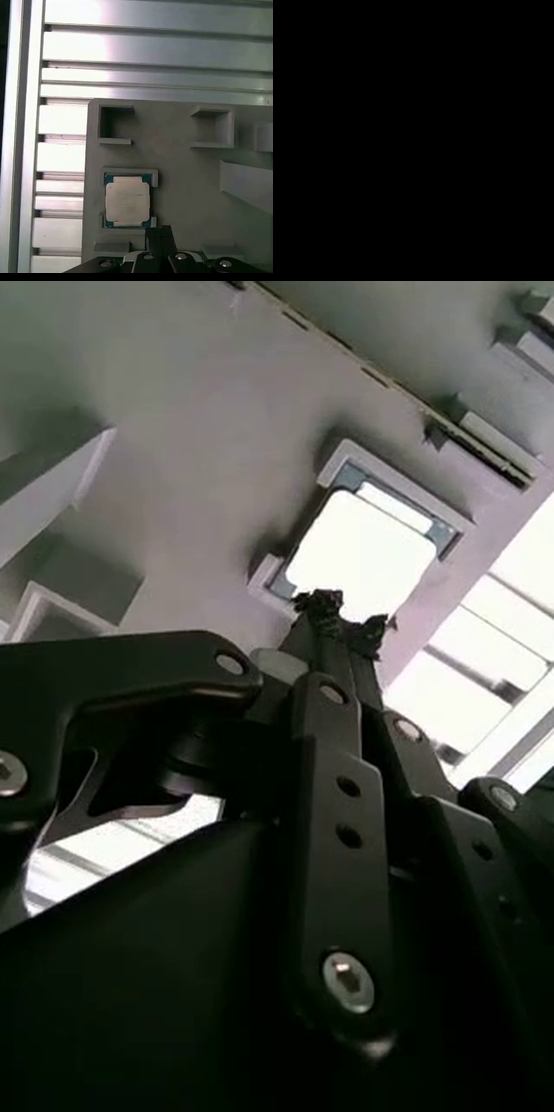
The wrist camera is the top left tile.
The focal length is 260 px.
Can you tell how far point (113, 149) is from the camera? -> approx. 10.6 inches
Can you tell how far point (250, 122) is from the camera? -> approx. 10.7 inches
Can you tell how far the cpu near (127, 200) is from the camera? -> approx. 10.0 inches
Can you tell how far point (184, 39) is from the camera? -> approx. 11.1 inches
